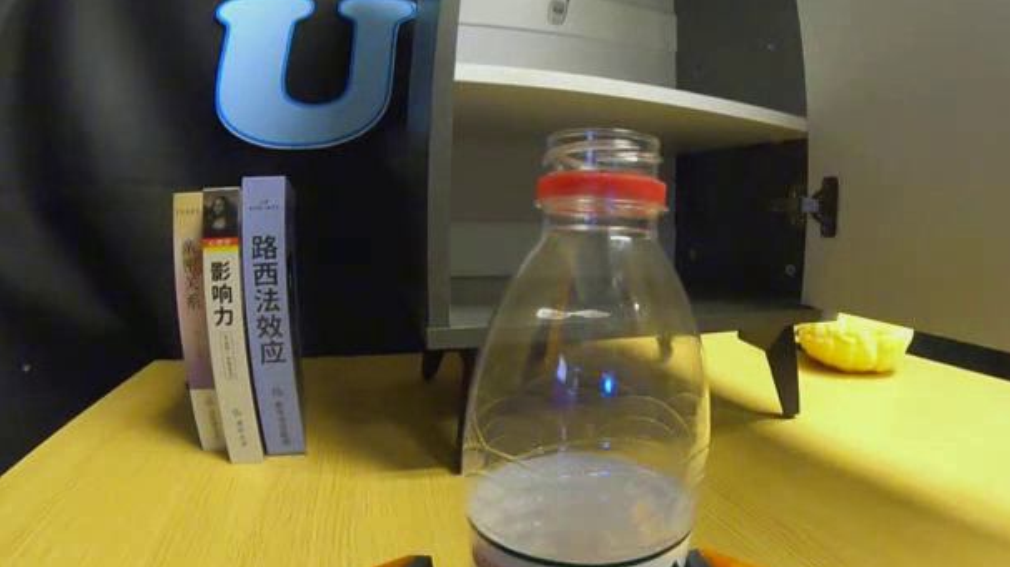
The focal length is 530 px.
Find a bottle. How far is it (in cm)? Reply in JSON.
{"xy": [583, 434], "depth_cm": 11.4}
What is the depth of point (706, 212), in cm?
61.6
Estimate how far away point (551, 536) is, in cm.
11.3
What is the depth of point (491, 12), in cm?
56.6
